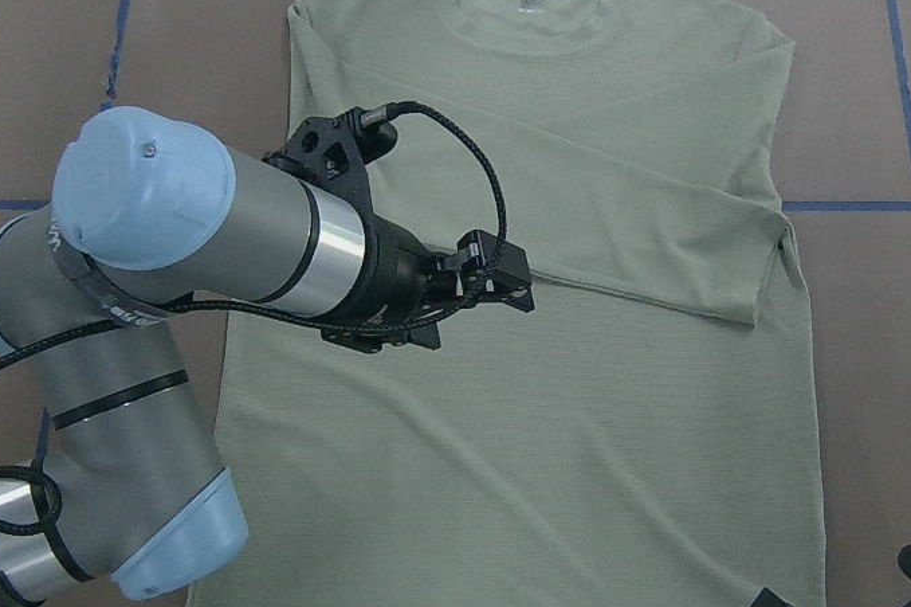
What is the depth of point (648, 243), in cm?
87.6
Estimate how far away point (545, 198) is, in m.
0.89
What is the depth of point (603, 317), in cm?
85.9
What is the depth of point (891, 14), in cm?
98.1
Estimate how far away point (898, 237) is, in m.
0.89
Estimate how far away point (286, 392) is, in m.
0.83
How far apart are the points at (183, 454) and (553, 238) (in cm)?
45.2
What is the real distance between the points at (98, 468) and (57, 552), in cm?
4.7
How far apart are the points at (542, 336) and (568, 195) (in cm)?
14.3
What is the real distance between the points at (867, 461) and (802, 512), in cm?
8.1
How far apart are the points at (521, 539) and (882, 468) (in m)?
0.32
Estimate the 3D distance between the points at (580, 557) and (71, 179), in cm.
49.6
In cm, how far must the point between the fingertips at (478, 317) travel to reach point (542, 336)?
15.3
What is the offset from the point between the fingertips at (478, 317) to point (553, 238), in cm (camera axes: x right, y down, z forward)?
6.1, -7.5, 17.5
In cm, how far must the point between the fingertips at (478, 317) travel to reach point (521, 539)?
20.3
